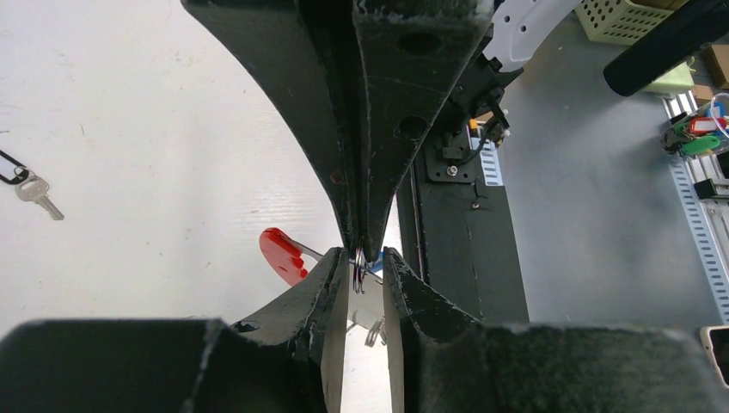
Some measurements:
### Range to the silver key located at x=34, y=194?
approx. 0.360m

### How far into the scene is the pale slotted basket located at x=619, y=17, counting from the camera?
approx. 0.616m

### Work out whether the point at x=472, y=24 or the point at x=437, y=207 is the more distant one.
the point at x=437, y=207

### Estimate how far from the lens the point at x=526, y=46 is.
approx. 0.365m

